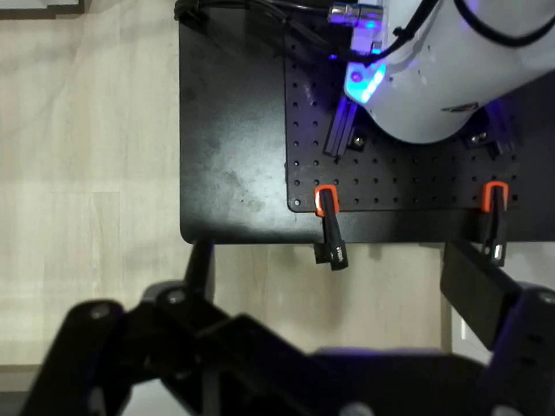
point (262, 223) camera distance - 0.555 m.
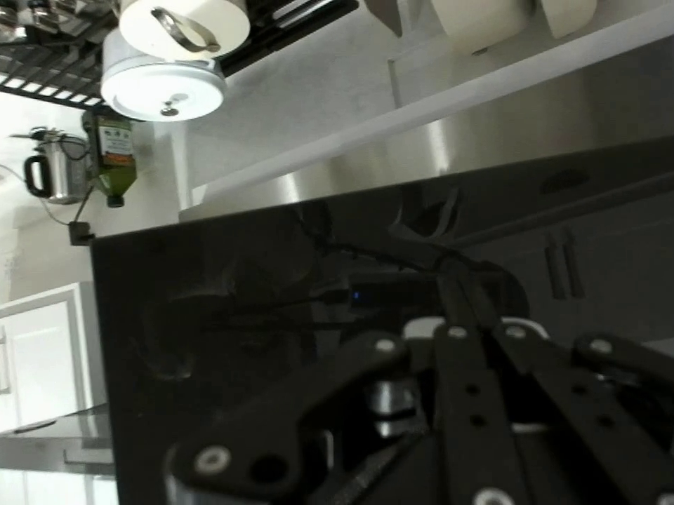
point (93, 206) camera distance - 1.832 m.
